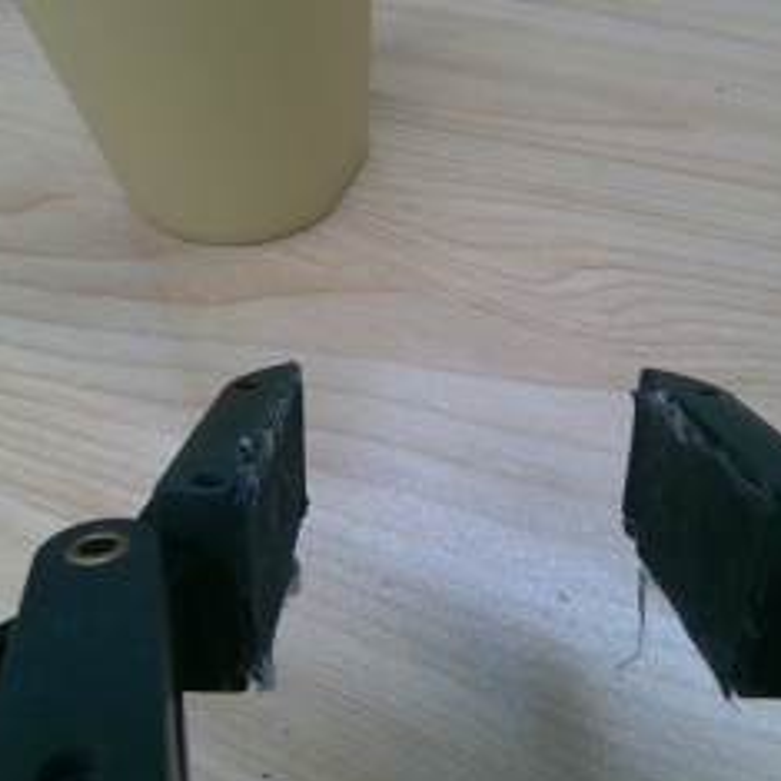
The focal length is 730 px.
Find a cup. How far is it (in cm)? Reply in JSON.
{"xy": [214, 84], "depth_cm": 15.3}
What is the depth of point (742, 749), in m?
0.12
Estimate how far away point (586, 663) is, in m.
0.13
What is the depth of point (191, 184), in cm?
17.7
